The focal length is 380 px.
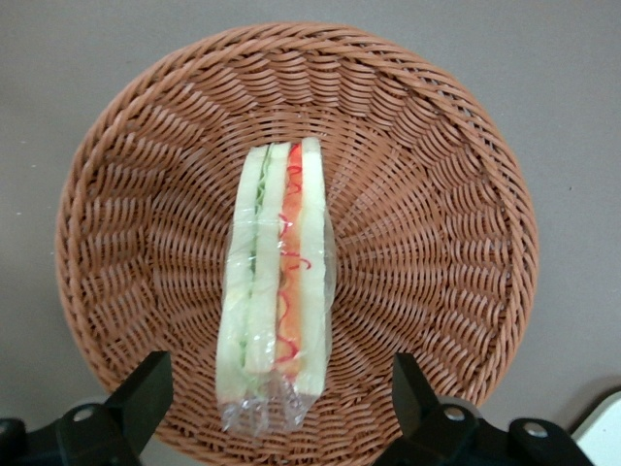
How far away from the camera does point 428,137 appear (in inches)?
9.10

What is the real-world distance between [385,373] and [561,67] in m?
0.246

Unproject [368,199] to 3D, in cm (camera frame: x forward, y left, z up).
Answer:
(25.5, -3.7, 2.6)

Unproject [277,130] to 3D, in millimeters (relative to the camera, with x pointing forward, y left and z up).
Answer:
(251, 23, 72)

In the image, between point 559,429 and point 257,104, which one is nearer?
point 559,429

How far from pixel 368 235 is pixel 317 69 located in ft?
0.366

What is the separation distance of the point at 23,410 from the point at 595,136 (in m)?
0.493

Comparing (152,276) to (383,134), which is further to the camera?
(152,276)

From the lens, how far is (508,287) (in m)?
0.229

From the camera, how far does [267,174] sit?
21.4 cm

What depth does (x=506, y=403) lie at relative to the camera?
30.8cm

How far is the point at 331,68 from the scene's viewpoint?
0.212 m

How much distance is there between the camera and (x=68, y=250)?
0.755 feet

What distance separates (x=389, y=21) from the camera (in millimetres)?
246

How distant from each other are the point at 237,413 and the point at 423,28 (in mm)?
253

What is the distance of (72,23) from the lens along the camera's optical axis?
0.818 feet

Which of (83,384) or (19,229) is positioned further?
(83,384)
